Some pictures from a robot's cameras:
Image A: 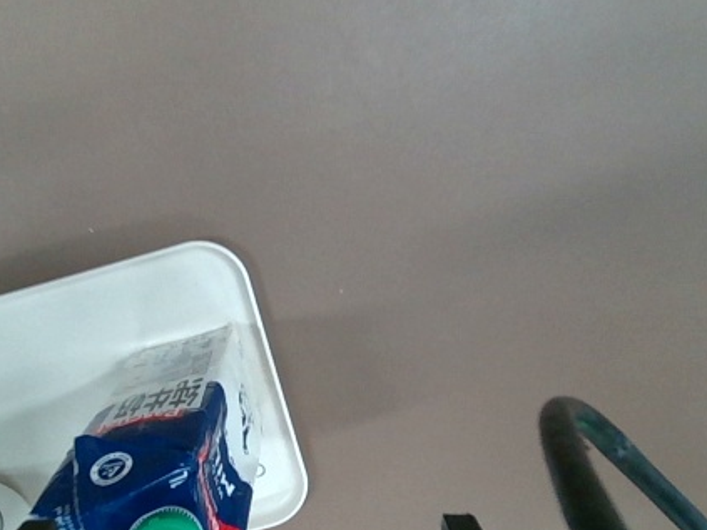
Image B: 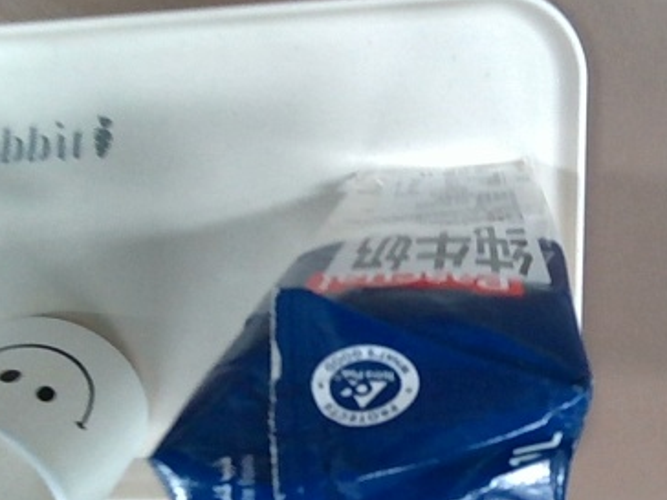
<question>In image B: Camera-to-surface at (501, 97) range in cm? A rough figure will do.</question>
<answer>27cm.</answer>
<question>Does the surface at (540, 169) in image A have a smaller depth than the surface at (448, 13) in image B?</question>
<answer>No.</answer>
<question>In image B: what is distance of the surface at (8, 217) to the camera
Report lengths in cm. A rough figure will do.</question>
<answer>33cm.</answer>
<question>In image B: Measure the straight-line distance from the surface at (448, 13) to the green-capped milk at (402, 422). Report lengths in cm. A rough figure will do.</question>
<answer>20cm.</answer>
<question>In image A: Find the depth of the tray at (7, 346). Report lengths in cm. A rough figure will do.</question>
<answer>42cm.</answer>
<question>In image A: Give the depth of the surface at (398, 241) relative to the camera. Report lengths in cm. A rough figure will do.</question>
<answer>45cm.</answer>
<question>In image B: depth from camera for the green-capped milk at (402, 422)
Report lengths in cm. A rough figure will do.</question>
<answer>11cm.</answer>
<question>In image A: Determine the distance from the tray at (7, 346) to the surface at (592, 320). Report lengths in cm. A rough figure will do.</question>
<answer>42cm.</answer>
